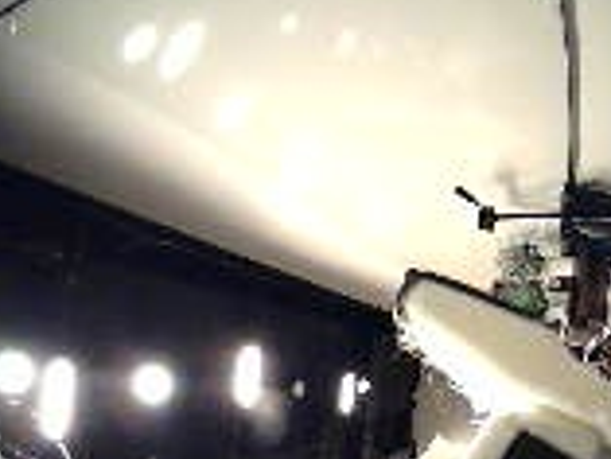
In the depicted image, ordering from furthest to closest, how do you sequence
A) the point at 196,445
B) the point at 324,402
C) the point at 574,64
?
the point at 324,402 → the point at 196,445 → the point at 574,64

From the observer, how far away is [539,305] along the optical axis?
1.08m

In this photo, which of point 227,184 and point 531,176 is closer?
point 531,176

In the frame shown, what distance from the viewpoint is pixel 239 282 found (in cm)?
343.1

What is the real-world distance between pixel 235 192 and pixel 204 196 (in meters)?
0.26

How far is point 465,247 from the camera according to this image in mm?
1592

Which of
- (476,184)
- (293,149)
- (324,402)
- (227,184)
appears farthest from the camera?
(324,402)

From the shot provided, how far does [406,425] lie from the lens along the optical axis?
16.373ft

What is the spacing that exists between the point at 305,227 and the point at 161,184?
92.1 centimetres

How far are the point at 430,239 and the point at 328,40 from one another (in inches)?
48.96

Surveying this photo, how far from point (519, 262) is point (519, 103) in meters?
0.92

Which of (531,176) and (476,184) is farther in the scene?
(476,184)

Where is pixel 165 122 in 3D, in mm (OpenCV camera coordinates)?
(-596, -456, 1241)

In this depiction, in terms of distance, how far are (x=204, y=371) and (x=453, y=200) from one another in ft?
9.63

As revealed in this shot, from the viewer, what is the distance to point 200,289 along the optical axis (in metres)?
3.12

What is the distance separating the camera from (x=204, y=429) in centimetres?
279.5

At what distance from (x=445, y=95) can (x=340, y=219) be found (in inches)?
40.42

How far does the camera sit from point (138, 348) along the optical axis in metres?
2.61

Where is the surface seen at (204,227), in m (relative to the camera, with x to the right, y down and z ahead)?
(-0.790, -0.037, 2.405)

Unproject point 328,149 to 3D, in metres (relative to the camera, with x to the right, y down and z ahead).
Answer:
(0.080, -0.311, 1.189)

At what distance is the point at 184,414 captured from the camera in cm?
271.3

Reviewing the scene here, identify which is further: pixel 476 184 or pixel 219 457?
pixel 219 457

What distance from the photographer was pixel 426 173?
44.40 inches
